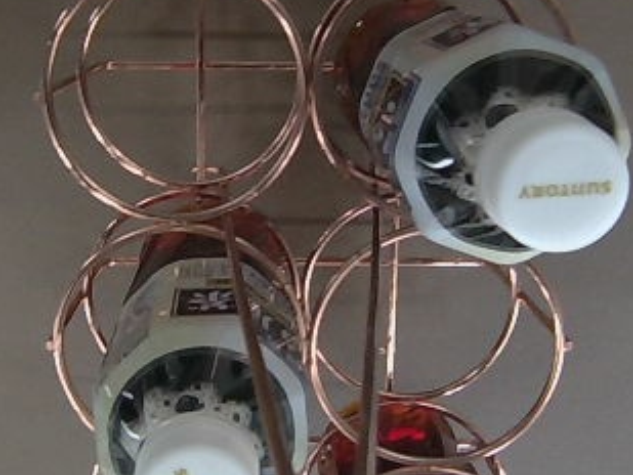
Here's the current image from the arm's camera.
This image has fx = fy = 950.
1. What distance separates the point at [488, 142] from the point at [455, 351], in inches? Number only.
9.8
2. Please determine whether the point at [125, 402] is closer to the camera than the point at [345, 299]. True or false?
True
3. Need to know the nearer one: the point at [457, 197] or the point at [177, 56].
point at [457, 197]
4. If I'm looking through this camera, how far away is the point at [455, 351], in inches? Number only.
19.0
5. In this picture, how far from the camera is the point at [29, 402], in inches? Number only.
19.1
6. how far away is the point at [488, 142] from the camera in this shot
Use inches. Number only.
9.7
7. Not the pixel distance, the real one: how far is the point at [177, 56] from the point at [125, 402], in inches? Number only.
8.2
